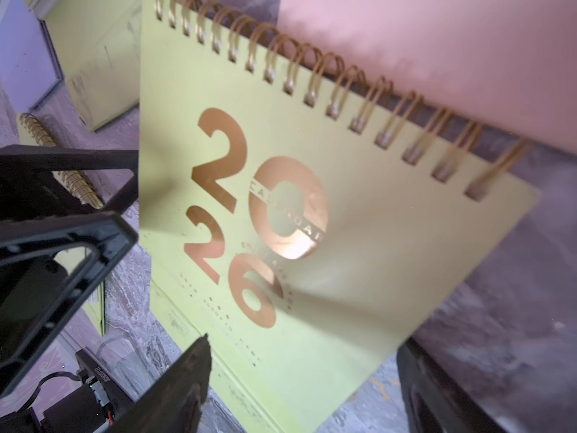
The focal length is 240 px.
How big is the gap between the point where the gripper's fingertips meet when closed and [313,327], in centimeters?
0.9

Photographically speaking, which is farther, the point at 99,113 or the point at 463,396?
the point at 99,113

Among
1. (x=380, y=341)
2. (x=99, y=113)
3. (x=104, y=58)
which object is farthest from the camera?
(x=99, y=113)

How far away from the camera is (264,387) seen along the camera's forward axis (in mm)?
136

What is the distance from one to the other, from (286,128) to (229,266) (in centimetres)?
7.1

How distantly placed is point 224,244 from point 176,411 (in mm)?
61

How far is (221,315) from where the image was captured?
14.0 centimetres

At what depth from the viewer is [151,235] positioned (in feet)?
0.531

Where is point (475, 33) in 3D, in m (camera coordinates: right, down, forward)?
(0.049, -0.045, 0.061)

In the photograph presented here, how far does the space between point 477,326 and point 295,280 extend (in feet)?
0.211

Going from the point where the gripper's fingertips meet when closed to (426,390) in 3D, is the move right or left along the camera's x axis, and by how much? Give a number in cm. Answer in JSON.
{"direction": "right", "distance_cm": 3.4}

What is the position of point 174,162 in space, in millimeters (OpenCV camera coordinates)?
(-56, -25, 123)

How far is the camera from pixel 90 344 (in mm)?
400

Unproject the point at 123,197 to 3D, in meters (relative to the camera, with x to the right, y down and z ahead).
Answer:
(-0.106, -0.012, 0.162)

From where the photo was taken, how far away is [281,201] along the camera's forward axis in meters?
0.092

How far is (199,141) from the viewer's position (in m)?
0.108

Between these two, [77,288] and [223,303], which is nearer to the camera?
[77,288]

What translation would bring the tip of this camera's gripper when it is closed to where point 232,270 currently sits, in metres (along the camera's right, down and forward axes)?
(-0.033, -0.024, 0.026)

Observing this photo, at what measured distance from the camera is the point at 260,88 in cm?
8.4

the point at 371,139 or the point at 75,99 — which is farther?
the point at 75,99

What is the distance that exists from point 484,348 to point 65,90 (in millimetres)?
324

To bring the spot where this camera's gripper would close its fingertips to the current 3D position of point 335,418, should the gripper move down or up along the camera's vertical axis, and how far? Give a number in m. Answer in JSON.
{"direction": "down", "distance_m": 0.050}

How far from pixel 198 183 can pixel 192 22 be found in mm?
59

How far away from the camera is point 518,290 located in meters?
0.070

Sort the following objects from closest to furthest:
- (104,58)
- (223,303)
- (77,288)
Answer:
(77,288) < (223,303) < (104,58)

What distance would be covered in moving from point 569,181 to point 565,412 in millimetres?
67

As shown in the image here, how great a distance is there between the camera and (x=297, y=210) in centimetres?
8.9
